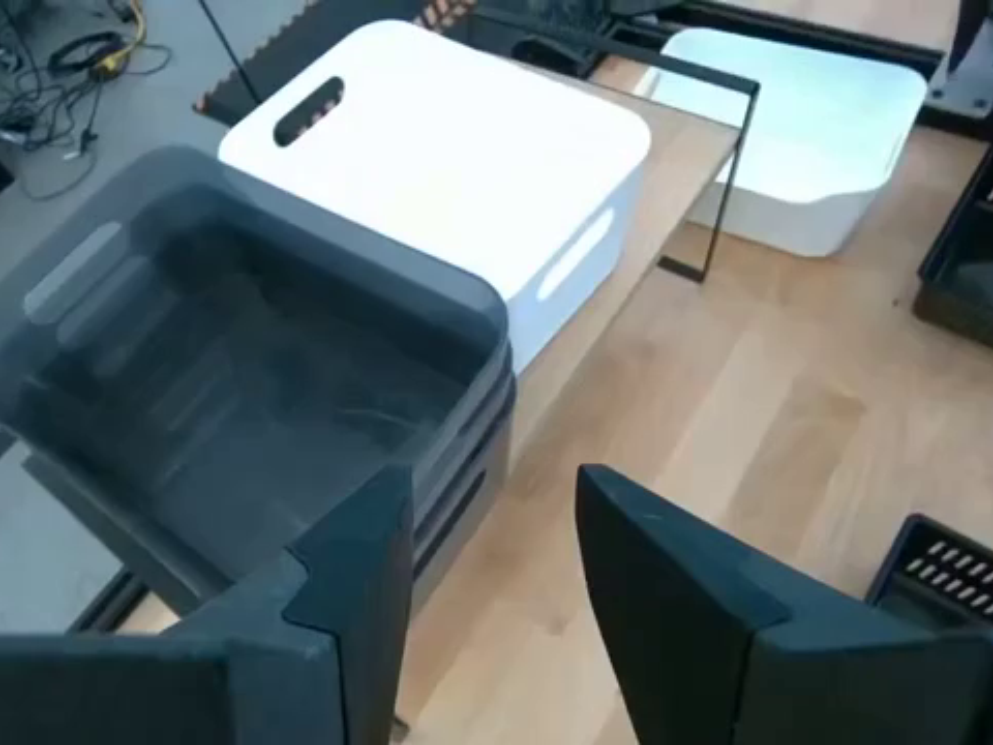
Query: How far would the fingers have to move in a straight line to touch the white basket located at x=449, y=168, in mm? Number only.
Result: 219
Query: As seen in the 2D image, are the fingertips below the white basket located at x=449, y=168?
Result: yes
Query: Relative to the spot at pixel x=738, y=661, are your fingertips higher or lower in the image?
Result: higher
